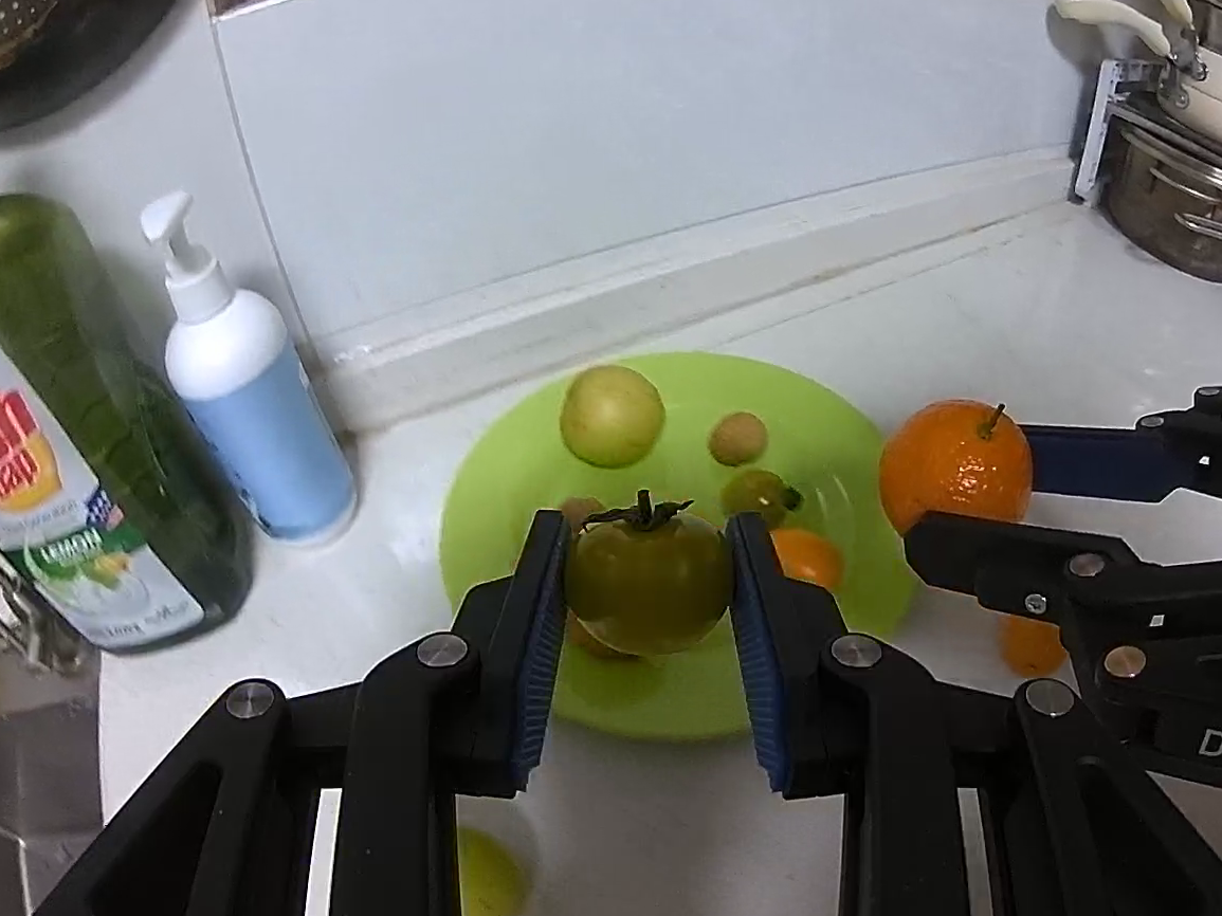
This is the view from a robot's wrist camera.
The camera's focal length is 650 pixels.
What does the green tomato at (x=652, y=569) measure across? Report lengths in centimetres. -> About 2.8 cm.
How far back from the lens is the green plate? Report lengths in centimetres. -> About 32.3 cm.
